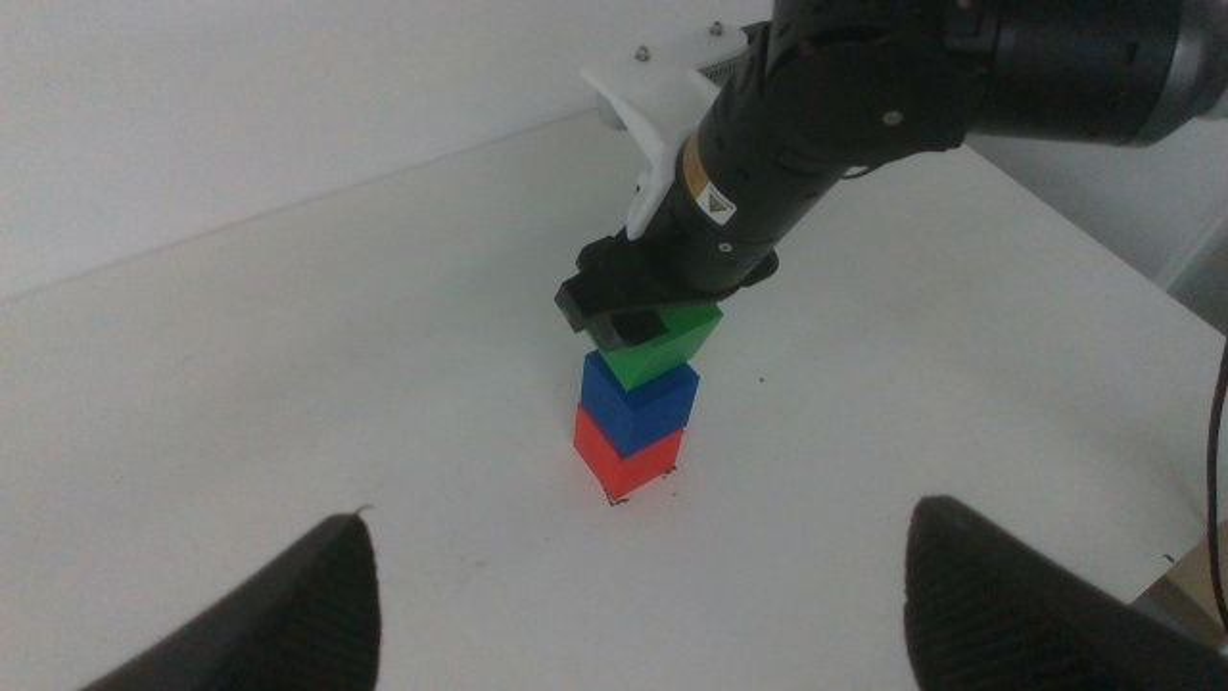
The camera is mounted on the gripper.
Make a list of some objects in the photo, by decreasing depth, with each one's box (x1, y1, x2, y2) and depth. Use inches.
red block: [574, 407, 685, 499], 21.7 in
blue block: [581, 351, 698, 457], 19.7 in

